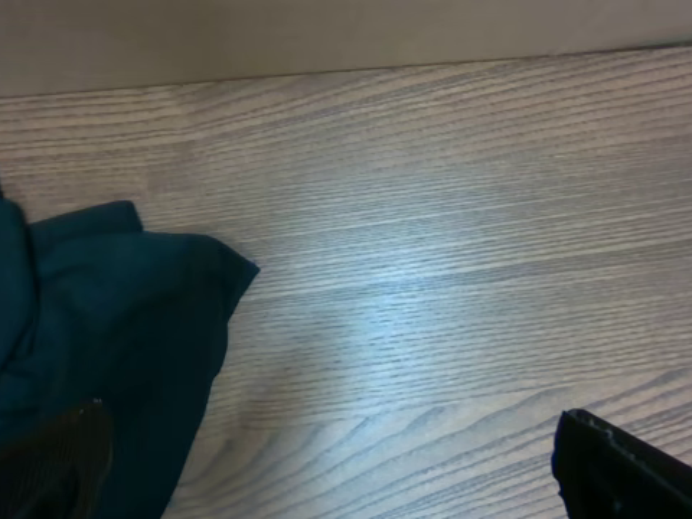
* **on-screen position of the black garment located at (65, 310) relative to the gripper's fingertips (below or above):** above
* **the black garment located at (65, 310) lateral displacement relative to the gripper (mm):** left by 174
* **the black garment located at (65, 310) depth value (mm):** 302
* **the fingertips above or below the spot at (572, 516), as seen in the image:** above
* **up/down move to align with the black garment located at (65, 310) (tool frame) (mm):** down by 90
